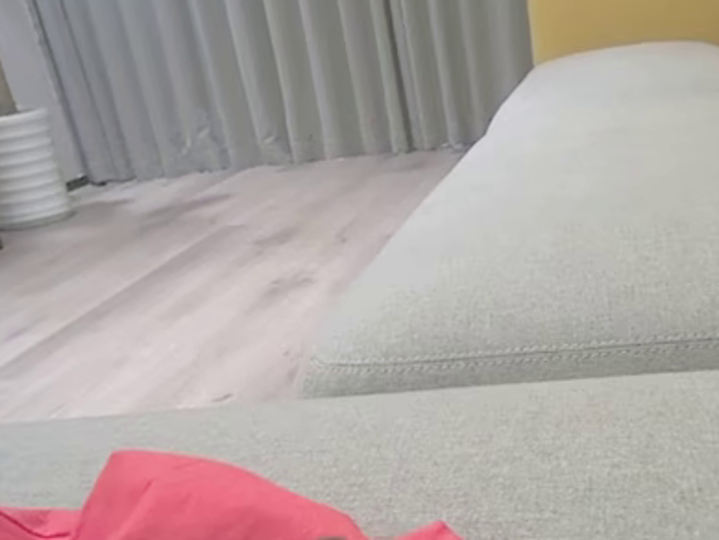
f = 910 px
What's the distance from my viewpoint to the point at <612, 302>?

63.1 centimeters

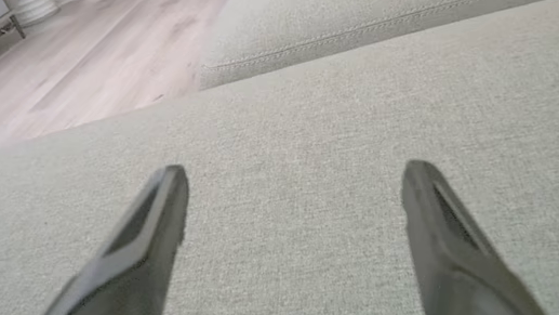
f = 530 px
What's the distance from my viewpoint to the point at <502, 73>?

32.3 centimeters

